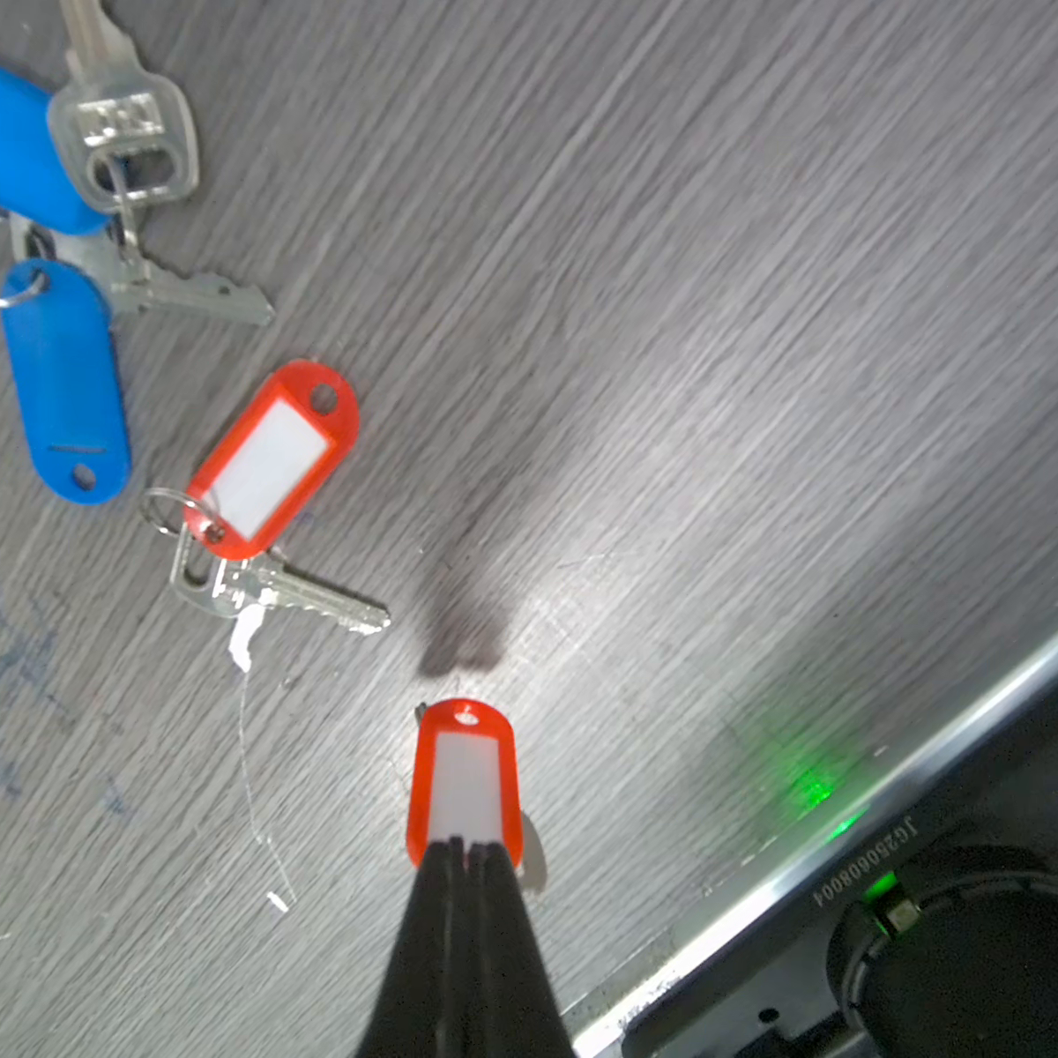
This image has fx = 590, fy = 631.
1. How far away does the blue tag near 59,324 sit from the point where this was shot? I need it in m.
0.125 m
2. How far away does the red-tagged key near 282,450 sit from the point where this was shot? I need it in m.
0.132 m
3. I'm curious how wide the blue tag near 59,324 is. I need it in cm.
2.2 cm
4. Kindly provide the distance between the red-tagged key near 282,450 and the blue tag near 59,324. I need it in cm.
5.1 cm
